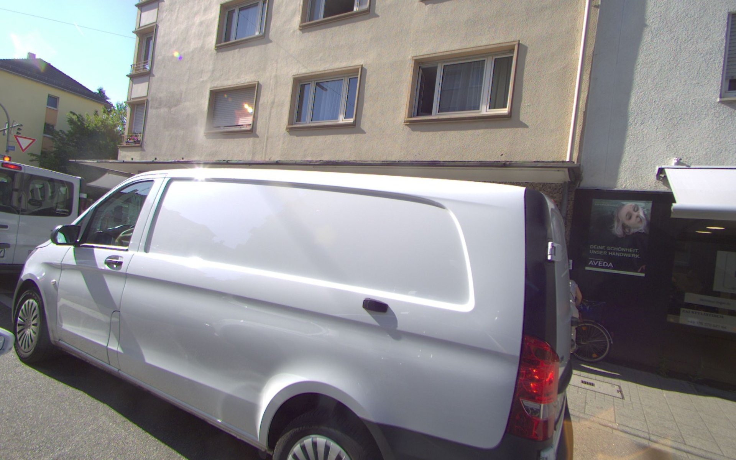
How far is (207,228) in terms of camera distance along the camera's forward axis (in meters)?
2.50

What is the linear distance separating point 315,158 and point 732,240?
43.1 ft

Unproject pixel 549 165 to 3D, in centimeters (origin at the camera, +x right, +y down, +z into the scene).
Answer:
(282, -113, 594)

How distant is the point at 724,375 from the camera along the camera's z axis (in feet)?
18.2

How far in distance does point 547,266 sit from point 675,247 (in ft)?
19.8

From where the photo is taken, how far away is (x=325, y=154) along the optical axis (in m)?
9.77

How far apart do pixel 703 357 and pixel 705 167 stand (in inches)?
109

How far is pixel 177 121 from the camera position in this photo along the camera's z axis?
13309mm

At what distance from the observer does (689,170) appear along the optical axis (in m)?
5.74

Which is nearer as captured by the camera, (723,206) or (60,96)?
(723,206)

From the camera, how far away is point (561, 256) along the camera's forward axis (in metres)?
1.52

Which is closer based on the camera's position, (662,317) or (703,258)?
(662,317)

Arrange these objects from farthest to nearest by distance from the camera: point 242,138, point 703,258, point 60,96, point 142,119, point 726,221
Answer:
point 60,96, point 142,119, point 703,258, point 242,138, point 726,221

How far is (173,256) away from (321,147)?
25.2 feet

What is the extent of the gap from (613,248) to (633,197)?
87cm

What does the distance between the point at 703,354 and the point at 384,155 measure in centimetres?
669

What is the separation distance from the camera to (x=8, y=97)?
35.3 meters

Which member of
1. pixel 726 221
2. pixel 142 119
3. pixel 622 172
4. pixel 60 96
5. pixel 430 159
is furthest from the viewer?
pixel 60 96

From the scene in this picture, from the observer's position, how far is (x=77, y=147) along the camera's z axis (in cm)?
3471

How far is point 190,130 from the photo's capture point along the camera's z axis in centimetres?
1288

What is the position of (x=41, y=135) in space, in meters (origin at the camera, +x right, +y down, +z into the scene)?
(-32.57, -10.03, 37.61)

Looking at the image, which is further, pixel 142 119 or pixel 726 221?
pixel 142 119

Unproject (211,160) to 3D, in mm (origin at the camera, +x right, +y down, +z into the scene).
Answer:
(-5083, -2462, 12164)
